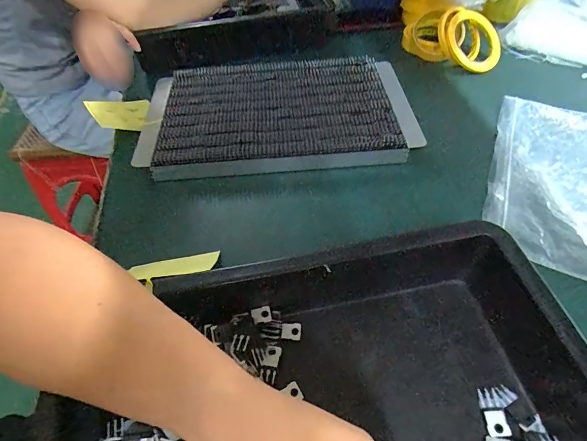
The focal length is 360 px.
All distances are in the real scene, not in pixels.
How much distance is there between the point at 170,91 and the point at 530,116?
548 millimetres

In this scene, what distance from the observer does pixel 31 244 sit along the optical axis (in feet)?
0.774

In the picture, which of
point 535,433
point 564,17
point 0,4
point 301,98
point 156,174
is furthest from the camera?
point 564,17

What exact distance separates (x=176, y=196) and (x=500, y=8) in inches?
28.86

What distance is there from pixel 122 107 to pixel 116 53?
233mm

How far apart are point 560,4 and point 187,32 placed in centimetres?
72.3

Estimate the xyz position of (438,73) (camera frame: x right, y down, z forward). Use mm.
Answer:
(276, -278, 678)

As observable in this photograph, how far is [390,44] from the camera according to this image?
0.749 m

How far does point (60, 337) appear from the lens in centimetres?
21.3

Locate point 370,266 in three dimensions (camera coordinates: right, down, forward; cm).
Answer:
(7.5, 4.5, 34.6)

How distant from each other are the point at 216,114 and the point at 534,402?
18.82 inches

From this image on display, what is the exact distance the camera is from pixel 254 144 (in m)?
0.468

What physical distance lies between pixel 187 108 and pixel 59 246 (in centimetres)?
32.8

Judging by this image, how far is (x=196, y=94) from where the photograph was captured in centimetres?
54.0

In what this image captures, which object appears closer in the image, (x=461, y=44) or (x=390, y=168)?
(x=390, y=168)

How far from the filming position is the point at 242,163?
46.1cm

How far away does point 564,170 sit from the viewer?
457 mm

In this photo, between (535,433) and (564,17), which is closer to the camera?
(535,433)

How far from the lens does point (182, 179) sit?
0.465 metres

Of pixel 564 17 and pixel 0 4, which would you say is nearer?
pixel 0 4

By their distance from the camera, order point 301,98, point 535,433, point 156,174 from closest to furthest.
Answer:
point 535,433
point 156,174
point 301,98

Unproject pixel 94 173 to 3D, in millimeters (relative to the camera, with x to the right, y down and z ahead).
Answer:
(-540, -127, 969)

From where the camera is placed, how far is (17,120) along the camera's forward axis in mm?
854
